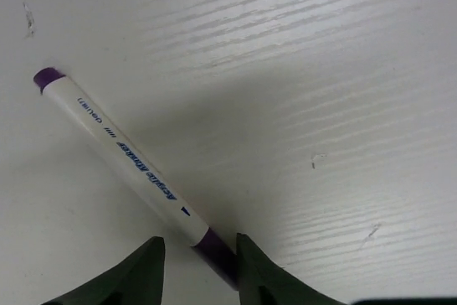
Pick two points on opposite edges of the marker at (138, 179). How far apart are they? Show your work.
True size: about 1.5 cm
Endpoints: (130, 187), (153, 165)
Size in the image = sqrt((153 - 130)^2 + (187 - 165)^2) = 32 px
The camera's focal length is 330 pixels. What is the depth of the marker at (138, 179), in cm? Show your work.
Depth = focal length * true size / size in the image = 330 * 1.5 / 32 = 15.5 cm
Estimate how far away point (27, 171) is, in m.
0.15
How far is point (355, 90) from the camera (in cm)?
12.6
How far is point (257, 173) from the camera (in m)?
0.14
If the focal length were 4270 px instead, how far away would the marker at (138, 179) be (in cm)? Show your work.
Depth = focal length * true size / size in the image = 4270 * 1.5 / 32 = 200.2 cm
